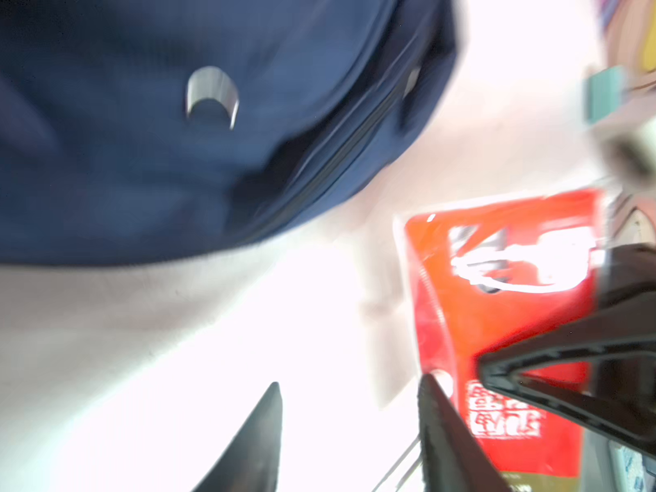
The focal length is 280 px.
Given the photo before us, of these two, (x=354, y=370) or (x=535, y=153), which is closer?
(x=354, y=370)

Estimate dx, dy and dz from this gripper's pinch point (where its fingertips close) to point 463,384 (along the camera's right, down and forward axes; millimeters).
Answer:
(64, 16, 40)

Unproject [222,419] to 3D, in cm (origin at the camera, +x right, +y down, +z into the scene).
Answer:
(-5.8, 8.9, 15.5)

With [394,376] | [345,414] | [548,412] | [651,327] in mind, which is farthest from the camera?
[394,376]

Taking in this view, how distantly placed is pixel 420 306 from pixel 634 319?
0.279ft

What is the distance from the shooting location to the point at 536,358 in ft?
0.399

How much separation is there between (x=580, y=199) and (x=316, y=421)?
0.184 meters

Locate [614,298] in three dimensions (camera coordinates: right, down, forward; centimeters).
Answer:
(13.2, 2.3, 12.1)

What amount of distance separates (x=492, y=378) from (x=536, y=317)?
0.034 meters

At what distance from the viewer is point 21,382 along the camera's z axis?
11.8 cm

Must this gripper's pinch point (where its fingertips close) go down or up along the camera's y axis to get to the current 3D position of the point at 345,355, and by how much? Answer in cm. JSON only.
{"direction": "down", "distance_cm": 2.1}

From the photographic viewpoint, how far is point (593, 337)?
11.1 cm

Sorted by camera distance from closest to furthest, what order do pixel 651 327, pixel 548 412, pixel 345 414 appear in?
1. pixel 651 327
2. pixel 548 412
3. pixel 345 414

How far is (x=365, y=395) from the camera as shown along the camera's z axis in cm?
19.9

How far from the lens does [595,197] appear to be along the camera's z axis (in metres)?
0.113

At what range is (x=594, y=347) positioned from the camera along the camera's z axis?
0.361 feet

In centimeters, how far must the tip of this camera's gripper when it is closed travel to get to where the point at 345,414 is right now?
11.3

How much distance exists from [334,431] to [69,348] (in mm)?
153

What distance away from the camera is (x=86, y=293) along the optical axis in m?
0.126

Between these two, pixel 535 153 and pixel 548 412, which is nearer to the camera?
pixel 548 412

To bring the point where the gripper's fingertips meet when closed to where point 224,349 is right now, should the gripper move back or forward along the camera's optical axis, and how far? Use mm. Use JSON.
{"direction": "forward", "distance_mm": 59}

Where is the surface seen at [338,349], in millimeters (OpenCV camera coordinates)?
(8, 66, 188)

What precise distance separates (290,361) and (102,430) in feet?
0.297

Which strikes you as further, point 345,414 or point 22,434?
point 345,414

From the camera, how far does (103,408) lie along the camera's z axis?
0.429ft

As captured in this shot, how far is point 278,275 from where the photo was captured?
167 mm
